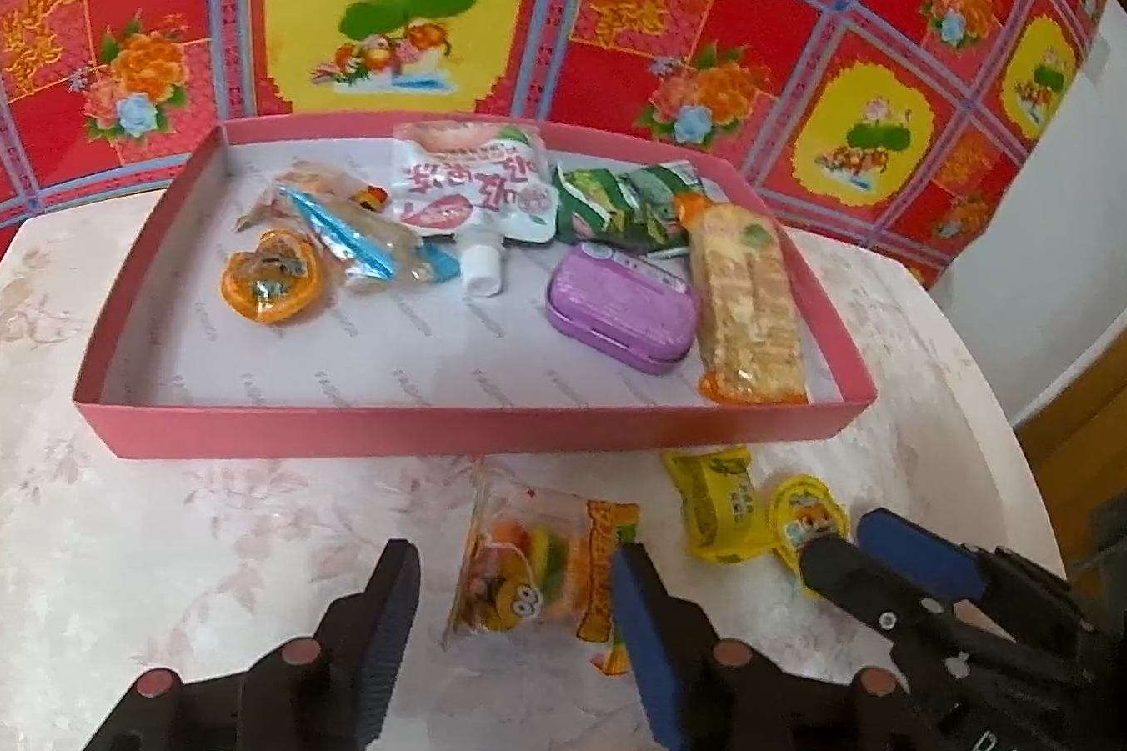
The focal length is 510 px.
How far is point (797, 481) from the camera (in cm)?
15.7
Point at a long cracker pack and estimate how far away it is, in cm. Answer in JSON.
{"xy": [754, 304], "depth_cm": 18.5}
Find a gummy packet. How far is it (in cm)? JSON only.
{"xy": [533, 575], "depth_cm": 12.1}
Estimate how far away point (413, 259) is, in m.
0.180
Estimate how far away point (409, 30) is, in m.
0.176
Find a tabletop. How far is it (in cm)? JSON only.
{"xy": [117, 563], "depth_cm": 11.5}
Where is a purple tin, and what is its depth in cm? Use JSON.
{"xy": [621, 308], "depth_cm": 17.9}
